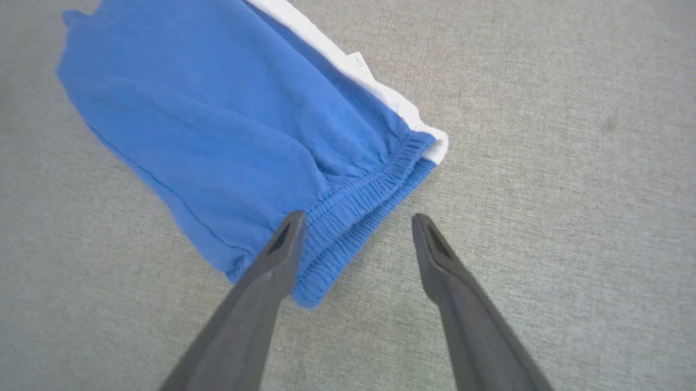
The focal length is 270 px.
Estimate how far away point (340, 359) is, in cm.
13.9
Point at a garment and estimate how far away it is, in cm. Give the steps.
Location: (218, 93)
Edge pixels: (159, 196), (308, 21)
Span in pixels = √((308 − 159)² + (196 − 21)²) = 230 px
Actual span ≈ 15.1 cm
Depth = focal length × actual span ÷ span in pixels = 270 × 15.1 ÷ 230 = 17.7 cm
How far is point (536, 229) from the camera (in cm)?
14.3
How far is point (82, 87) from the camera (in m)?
0.173
